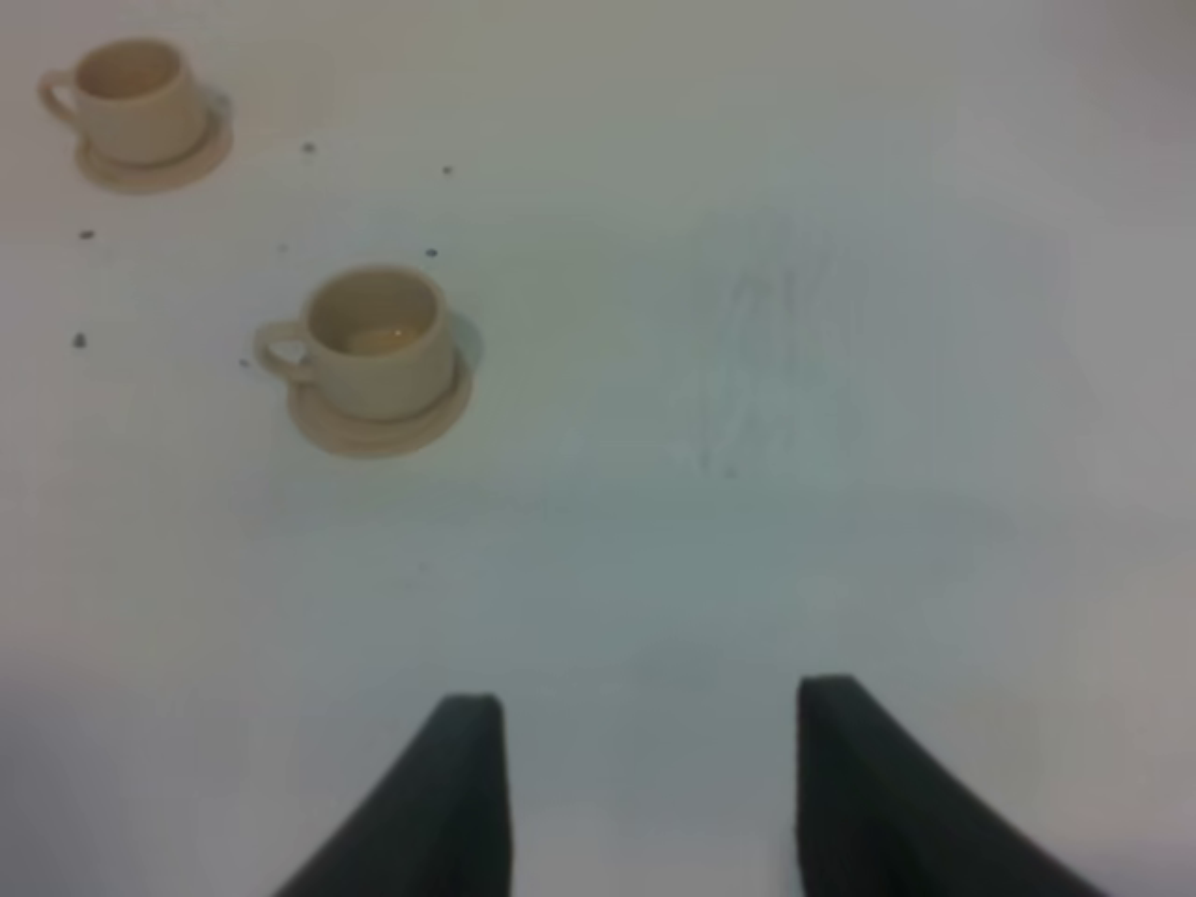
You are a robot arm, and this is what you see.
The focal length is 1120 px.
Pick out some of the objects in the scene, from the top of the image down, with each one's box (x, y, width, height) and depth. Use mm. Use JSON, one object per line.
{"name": "beige cup", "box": [37, 39, 172, 127], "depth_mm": 527}
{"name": "beige saucer", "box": [75, 108, 157, 86], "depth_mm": 574}
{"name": "beige cup", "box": [254, 267, 202, 155], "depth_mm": 447}
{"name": "beige saucer", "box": [288, 353, 183, 105], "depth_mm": 445}

